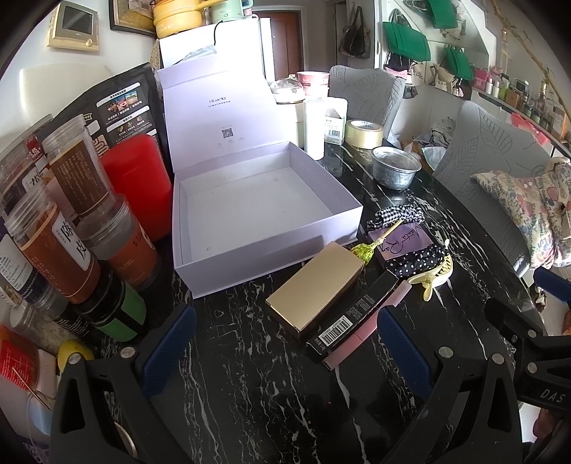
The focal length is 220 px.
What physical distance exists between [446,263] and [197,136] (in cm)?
44.7

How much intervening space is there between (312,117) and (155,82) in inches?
12.21

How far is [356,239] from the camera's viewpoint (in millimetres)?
286

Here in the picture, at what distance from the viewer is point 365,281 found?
0.243m

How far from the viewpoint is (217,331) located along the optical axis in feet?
0.699

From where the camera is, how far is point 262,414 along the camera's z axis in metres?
0.153

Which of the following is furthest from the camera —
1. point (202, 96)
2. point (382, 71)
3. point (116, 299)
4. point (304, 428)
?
point (382, 71)

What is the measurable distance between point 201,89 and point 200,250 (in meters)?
0.340

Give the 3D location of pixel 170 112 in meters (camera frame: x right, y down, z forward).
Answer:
(-0.228, -0.257, 0.337)

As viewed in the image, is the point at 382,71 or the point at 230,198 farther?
the point at 382,71

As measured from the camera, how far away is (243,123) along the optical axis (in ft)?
1.194

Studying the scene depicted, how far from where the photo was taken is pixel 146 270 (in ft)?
0.795

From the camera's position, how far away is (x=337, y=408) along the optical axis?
0.153 m

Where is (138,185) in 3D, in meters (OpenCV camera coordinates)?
(-0.192, -0.074, 0.235)

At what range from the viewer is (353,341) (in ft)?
0.611

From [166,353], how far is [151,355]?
1.0 cm

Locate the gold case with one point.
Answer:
(316,284)

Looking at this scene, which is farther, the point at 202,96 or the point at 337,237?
the point at 202,96
